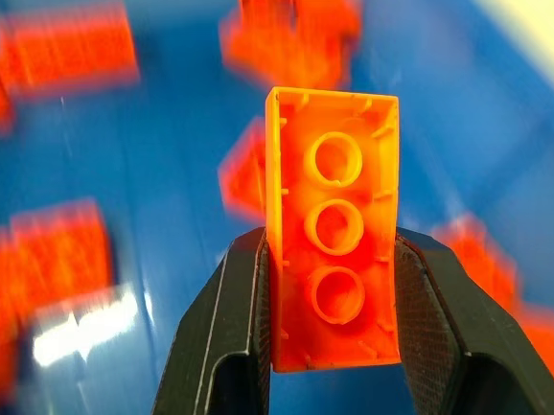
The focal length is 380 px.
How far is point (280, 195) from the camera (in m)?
0.08
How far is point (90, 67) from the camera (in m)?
0.20
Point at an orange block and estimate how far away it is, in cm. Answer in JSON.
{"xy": [332, 140], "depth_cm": 9.1}
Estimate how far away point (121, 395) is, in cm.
12.7
